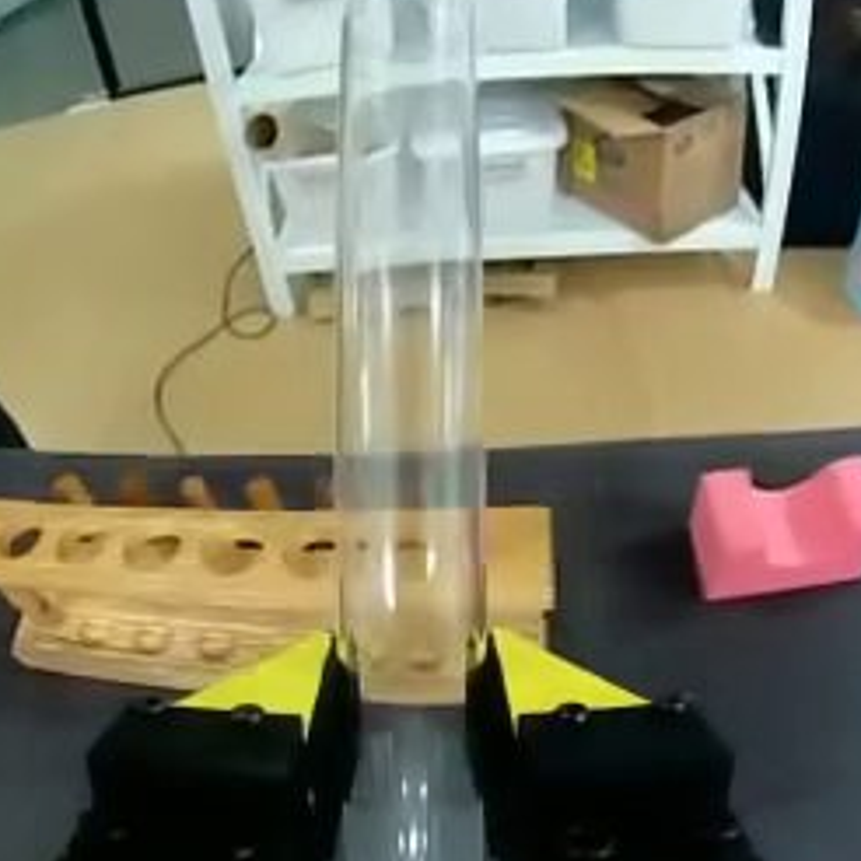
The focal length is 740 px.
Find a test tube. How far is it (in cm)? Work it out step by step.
Location: (407, 187)
Edge pixels: (341, 567), (481, 567)
Span in the image = 481 - 341 = 140 px
Physical span ≈ 2.1 cm
Depth = focal length * physical span / span in the image = 740 * 2.1 / 140 = 11.1 cm
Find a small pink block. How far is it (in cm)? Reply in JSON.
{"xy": [813, 533], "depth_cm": 28.0}
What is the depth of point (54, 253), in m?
2.14
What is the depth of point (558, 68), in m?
1.28
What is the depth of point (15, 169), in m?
2.73
